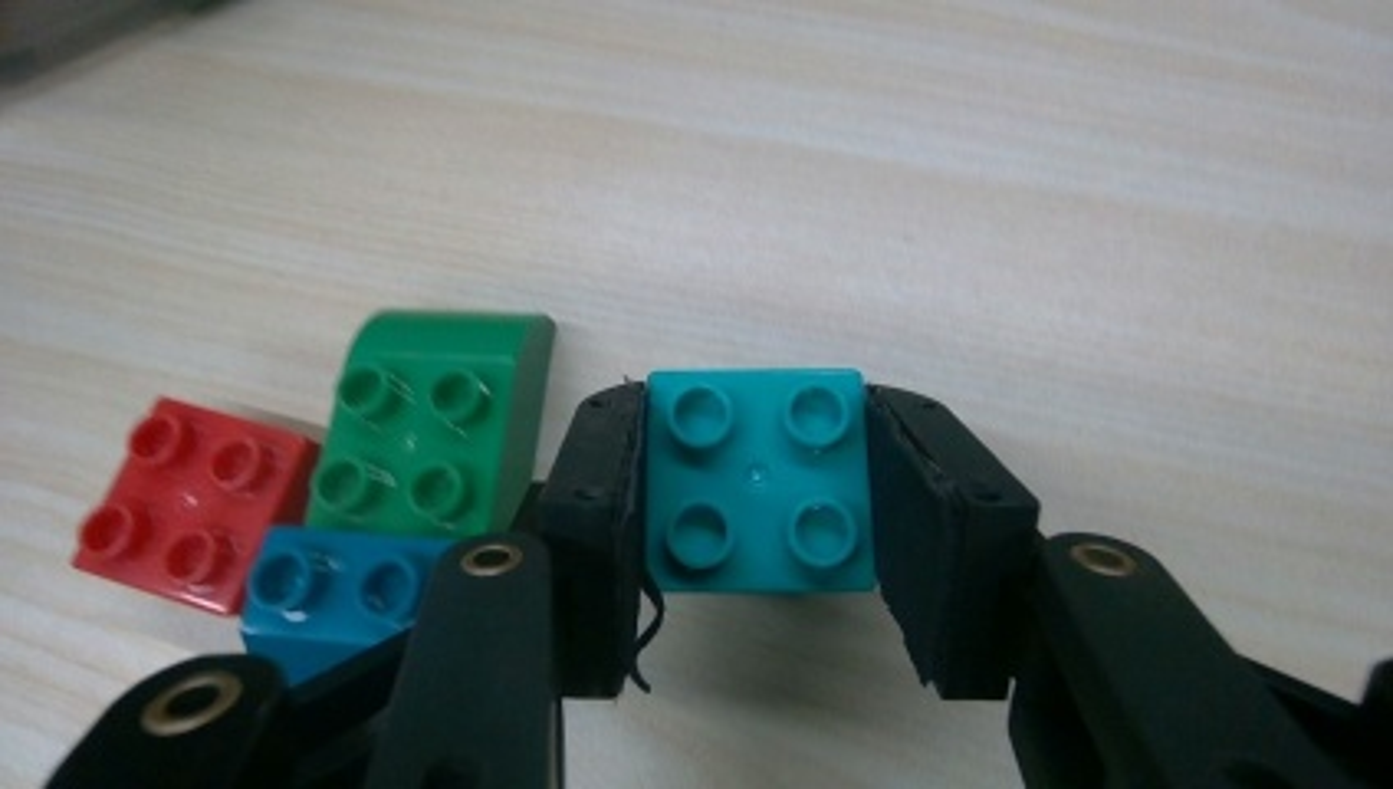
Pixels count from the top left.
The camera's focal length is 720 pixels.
To fit around the green block at [422, 471], the fingers should spread 3 centimeters.
Relative to the camera, the teal toy block at [757, 527] sits at a depth of 10 centimeters.
